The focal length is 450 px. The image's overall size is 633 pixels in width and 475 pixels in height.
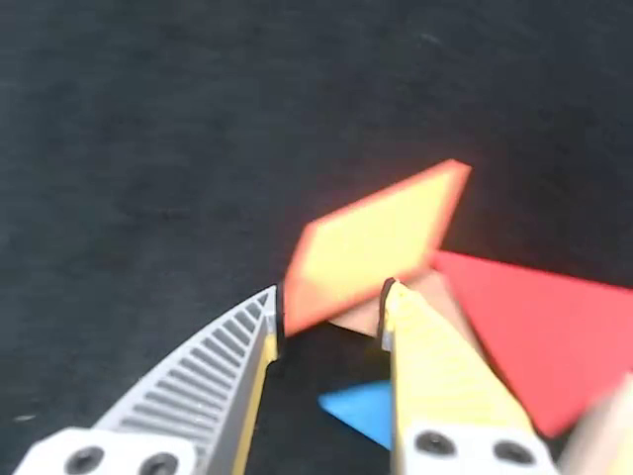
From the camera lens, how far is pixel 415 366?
3.77 inches

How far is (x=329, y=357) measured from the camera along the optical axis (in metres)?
0.137

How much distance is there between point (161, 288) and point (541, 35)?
0.470ft

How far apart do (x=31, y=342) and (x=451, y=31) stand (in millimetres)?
157

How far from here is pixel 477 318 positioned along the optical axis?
137 millimetres

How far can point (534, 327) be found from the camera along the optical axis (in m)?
0.139

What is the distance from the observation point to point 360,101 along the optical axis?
0.139m

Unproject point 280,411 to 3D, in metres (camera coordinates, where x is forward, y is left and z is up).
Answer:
(0.136, 0.008, -0.054)

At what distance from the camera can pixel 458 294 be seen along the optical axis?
0.452 ft

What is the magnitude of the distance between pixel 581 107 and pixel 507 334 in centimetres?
7.7

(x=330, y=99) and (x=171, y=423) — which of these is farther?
(x=330, y=99)

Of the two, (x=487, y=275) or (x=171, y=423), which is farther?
(x=487, y=275)

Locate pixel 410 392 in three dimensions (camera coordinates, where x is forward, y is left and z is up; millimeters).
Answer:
(88, -21, -31)

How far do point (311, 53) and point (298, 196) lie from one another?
0.044m

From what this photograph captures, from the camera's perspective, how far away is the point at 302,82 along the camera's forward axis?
13.7 centimetres

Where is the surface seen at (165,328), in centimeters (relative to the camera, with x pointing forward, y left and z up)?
(13.3, 4.1, -2.8)

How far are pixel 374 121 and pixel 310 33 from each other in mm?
33

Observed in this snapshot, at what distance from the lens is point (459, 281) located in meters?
0.138

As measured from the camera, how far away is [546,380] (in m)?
0.138

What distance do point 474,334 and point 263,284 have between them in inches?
2.61
